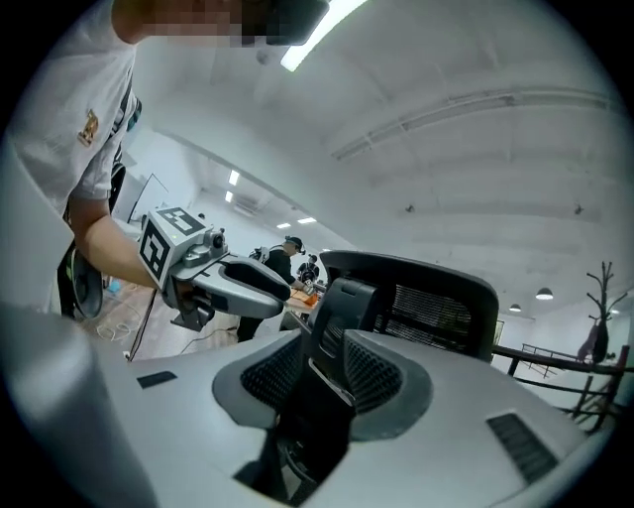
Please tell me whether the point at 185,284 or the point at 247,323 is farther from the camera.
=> The point at 247,323
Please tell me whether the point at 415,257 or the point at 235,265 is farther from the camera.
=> The point at 415,257
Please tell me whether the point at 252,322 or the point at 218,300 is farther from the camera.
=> The point at 252,322
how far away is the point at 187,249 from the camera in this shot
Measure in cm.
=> 15.1 centimetres
